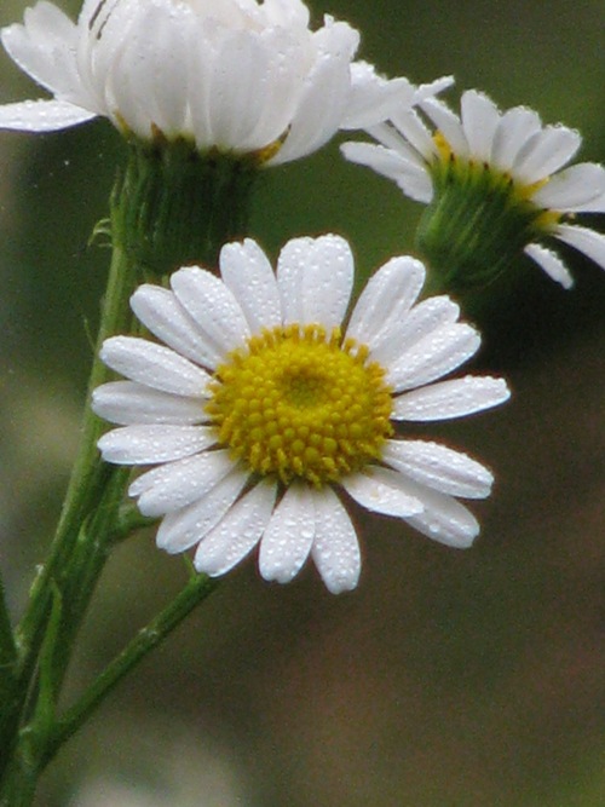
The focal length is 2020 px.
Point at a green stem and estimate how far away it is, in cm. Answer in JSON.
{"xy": [82, 470], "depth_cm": 11.4}
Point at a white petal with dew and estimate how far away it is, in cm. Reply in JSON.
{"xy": [322, 96], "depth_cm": 10.7}
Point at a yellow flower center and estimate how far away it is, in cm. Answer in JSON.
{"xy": [303, 405], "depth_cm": 11.3}
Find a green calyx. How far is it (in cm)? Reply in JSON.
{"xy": [179, 203], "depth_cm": 11.2}
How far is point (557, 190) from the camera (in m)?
0.122
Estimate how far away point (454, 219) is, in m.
0.125
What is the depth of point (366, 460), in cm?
11.1
